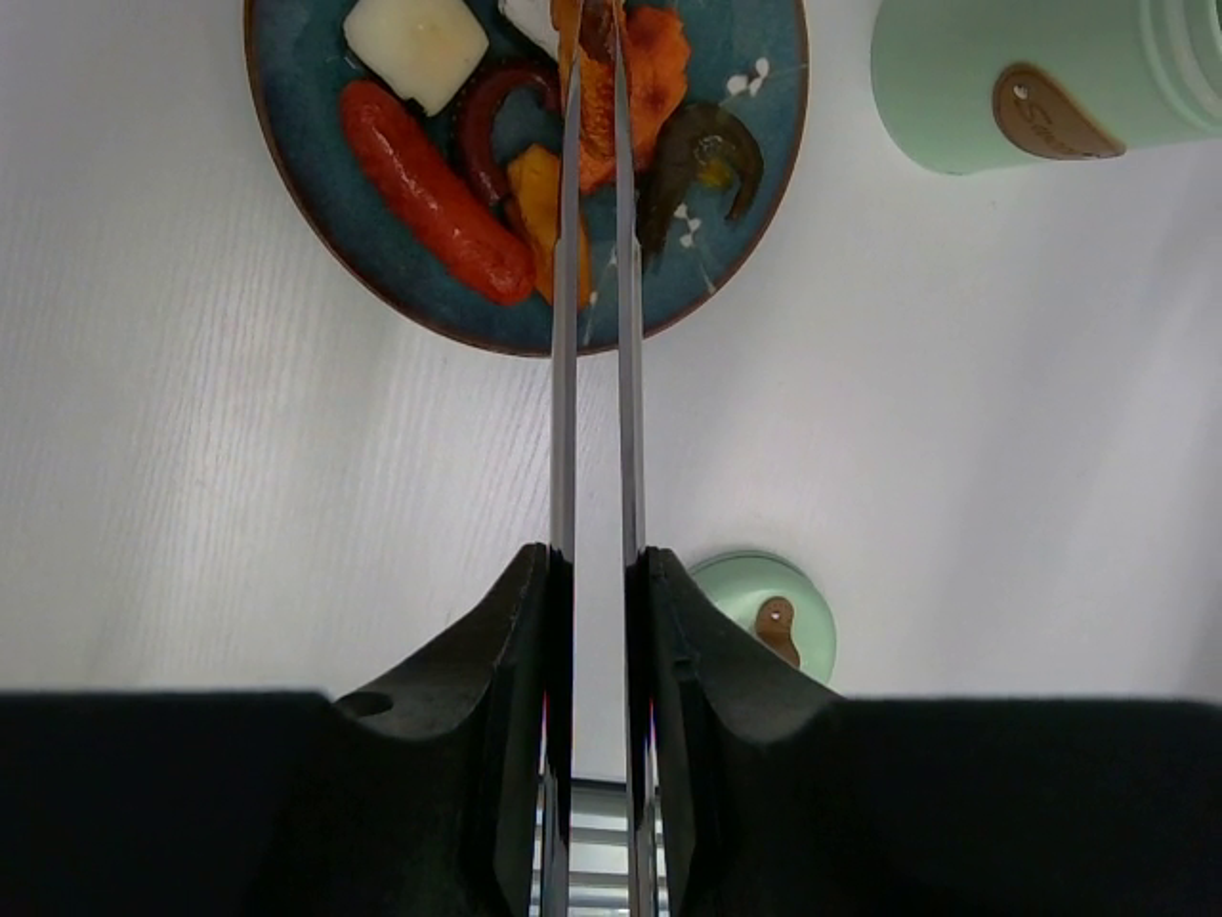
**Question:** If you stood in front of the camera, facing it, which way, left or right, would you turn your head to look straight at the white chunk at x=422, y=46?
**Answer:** Right.

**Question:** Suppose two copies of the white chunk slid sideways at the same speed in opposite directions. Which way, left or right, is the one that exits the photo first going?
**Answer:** Left.

